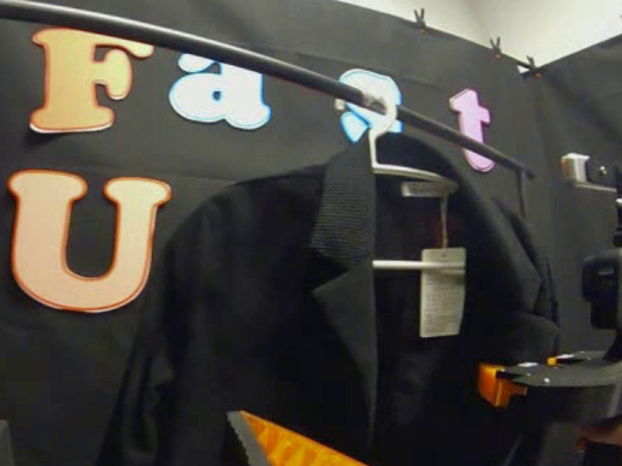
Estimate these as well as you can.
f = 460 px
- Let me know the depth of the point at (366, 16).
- 1330 millimeters
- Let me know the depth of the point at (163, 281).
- 428 millimeters
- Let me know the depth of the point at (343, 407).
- 393 millimeters
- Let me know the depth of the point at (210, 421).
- 385 millimeters
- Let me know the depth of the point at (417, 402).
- 438 millimeters
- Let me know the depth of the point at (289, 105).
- 1134 millimeters
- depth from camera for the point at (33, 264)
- 828 millimeters
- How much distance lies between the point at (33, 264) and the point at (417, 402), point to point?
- 816 millimeters
